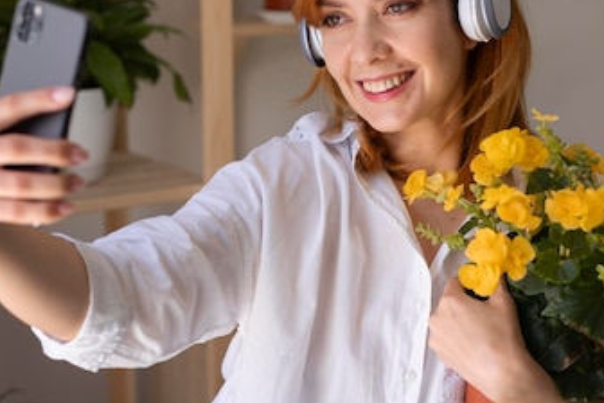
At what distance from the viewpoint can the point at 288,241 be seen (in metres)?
1.46

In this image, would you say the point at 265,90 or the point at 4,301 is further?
the point at 265,90

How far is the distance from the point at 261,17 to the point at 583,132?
1.03 m

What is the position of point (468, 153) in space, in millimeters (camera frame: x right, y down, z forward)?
(179, -51, 1584)

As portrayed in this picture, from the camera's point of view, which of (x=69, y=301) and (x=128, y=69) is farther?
(x=128, y=69)

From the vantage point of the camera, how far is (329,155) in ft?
5.00

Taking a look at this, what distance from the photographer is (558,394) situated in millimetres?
1320

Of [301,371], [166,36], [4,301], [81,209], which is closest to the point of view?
[4,301]

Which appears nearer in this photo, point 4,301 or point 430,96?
point 4,301

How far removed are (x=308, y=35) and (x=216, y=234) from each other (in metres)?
0.27

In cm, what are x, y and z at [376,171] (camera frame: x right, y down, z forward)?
(8, -3, 153)

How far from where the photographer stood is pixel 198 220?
1.39 m

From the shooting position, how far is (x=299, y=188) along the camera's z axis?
149 centimetres

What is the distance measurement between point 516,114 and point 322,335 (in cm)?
35

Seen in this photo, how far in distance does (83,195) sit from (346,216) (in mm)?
883

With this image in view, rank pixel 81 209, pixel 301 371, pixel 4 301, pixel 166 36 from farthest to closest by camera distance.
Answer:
pixel 166 36 → pixel 81 209 → pixel 301 371 → pixel 4 301

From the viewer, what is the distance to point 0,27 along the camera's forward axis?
231 centimetres

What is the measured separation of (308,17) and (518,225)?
14.8 inches

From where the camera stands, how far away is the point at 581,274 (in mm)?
1289

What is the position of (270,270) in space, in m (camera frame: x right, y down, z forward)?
(-0.03, 0.07, 1.44)

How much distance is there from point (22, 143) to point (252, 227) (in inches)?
20.9

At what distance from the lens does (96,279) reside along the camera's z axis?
1.20 m

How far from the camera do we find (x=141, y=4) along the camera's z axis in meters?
2.42
